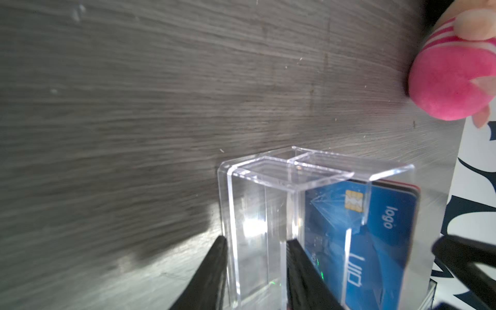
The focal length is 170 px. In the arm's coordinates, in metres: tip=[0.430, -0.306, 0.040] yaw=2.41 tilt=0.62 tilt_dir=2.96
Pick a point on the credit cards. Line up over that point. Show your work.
Credit cards: pixel (376, 227)
Where the gripper would land: (233, 229)
Gap right in the image ≈ 0.057 m
Gap up in the image ≈ 0.012 m
Image right, in the arm's axes = (cos(yaw), sin(yaw)) = (cos(2.41), sin(2.41)) = (-0.744, 0.668)
Image up, in the arm's axes = (-sin(yaw), cos(yaw)) = (-0.668, -0.744)
Move = gap right * image right + gap up * image up = 0.057 * (-0.744, 0.668) + 0.012 * (-0.668, -0.744) = (-0.050, 0.029) m
Goal = tip + move = (0.430, -0.306) + (-0.050, 0.029) = (0.380, -0.277) m
Distance to move = sqrt((-0.050)^2 + 0.029^2) = 0.058 m
Lined up already (within 0.02 m)? 0.058 >= 0.02, so no
